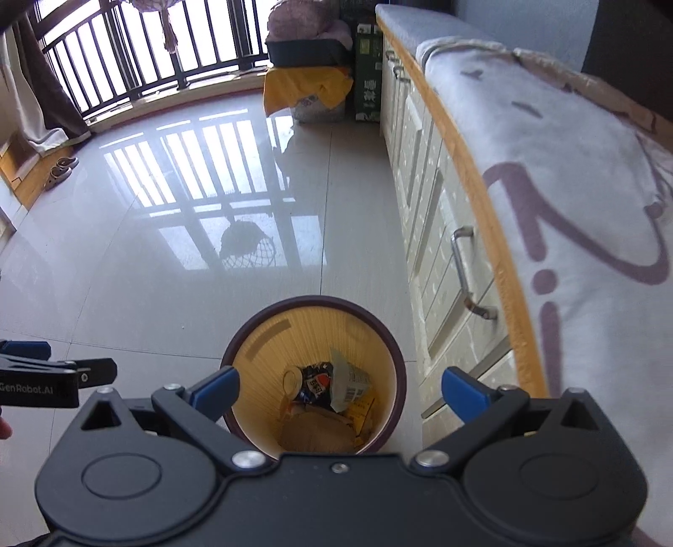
whats closer to the camera the cup seen at (293, 383) or point (276, 141)
cup seen at (293, 383)

whats closer to the camera point (321, 354) or point (112, 169)
point (321, 354)

whats closer to the camera point (210, 285) or point (271, 417)
point (271, 417)

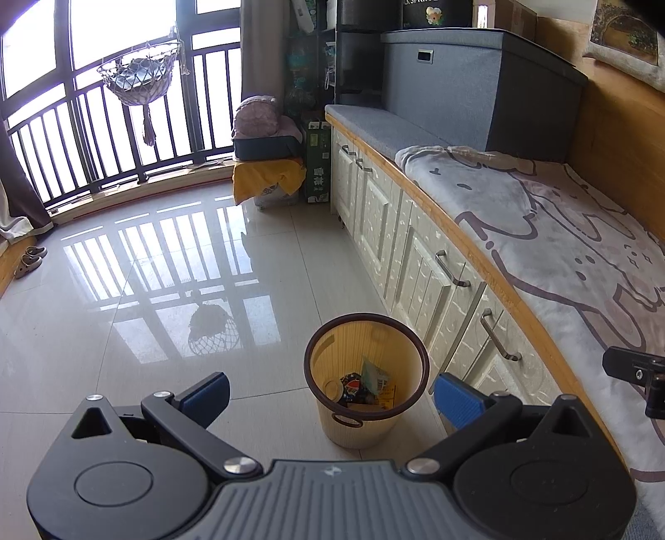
whats closer to the camera the balcony railing seen at (104, 137) or the yellow waste bin seen at (396, 351)
yellow waste bin

whats closer to the camera the grey storage box seen at (477, 79) or point (339, 159)
grey storage box seen at (477, 79)

whats closer to the camera point (97, 236) or point (534, 253)
point (534, 253)

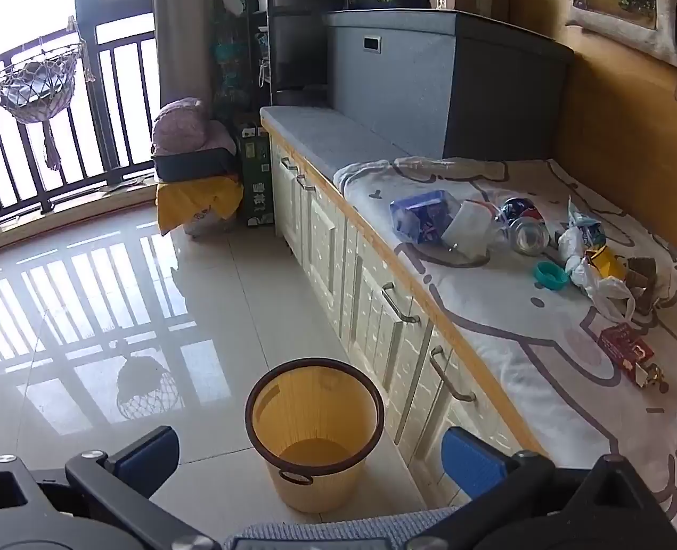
whats closer to the camera point (111, 327) or point (473, 81)
point (473, 81)

whats closer to the camera point (151, 71) or point (547, 236)
point (547, 236)

whats closer to the camera point (318, 310) or point (518, 298)
point (518, 298)

